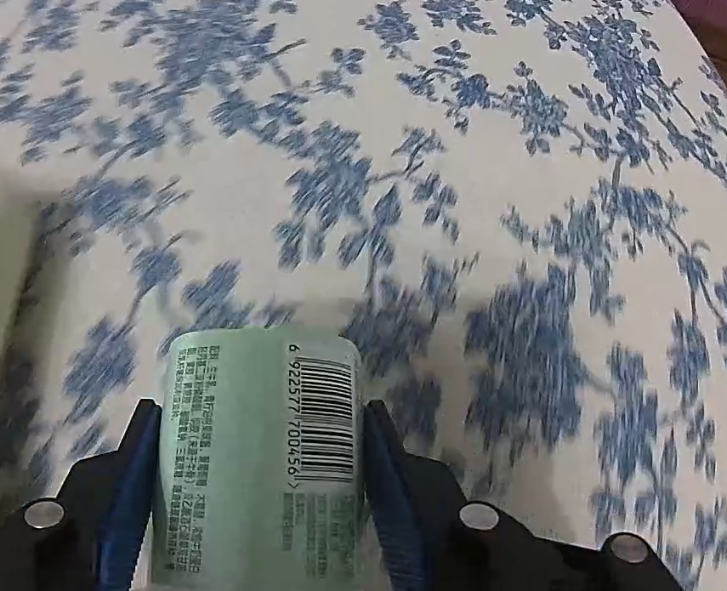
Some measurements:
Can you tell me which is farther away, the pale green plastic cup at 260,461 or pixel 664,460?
Pixel 664,460

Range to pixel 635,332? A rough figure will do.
191 millimetres

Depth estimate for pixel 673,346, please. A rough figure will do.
190 millimetres

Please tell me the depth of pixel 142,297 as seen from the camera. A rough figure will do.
177 millimetres

